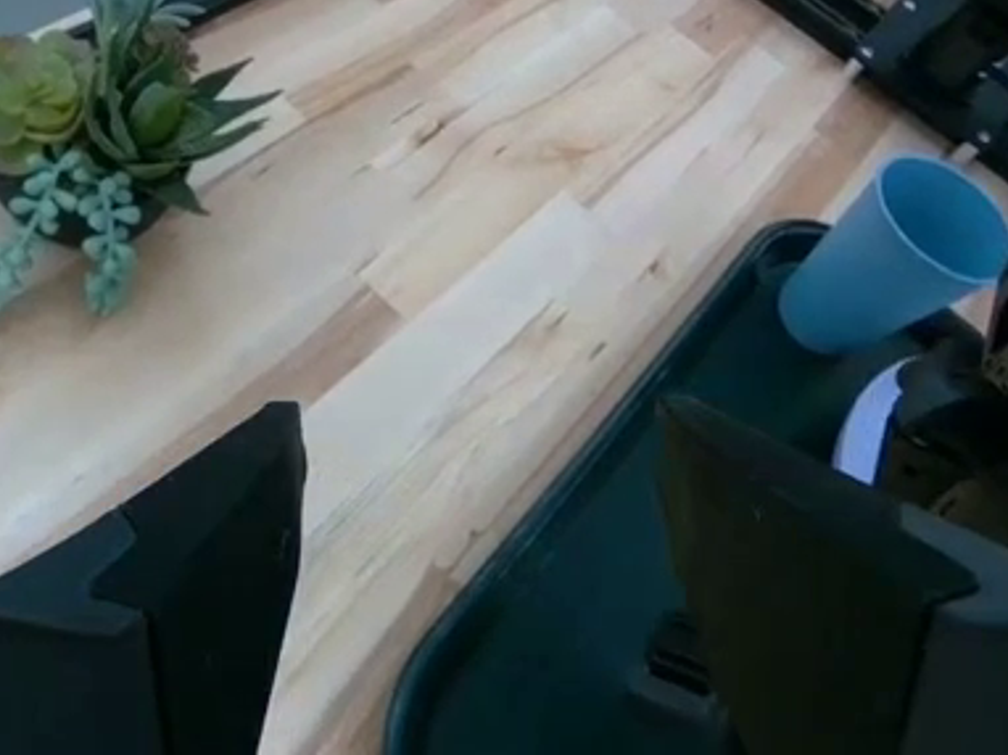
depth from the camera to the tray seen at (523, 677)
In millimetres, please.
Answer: 367 millimetres
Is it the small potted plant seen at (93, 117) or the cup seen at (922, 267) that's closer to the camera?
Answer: The small potted plant
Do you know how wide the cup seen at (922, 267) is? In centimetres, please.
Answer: 6.6 centimetres
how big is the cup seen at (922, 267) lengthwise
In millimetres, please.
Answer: 119 millimetres
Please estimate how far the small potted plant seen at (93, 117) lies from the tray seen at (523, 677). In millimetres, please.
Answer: 302 millimetres
